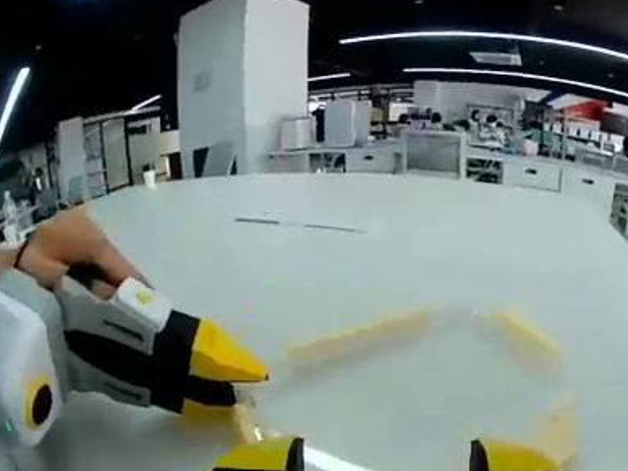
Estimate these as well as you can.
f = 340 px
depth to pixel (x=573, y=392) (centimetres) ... 16
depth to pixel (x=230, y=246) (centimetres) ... 53
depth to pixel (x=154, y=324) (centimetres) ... 16
